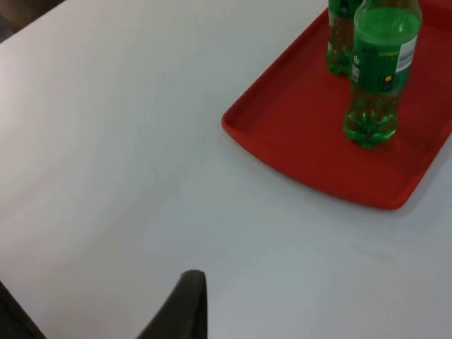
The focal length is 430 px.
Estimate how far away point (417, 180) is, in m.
0.485
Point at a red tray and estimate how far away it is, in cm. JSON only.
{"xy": [286, 120], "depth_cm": 57.4}
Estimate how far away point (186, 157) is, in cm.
57.1
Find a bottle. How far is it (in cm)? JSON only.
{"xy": [386, 24], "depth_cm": 40.8}
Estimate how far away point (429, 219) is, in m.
0.466
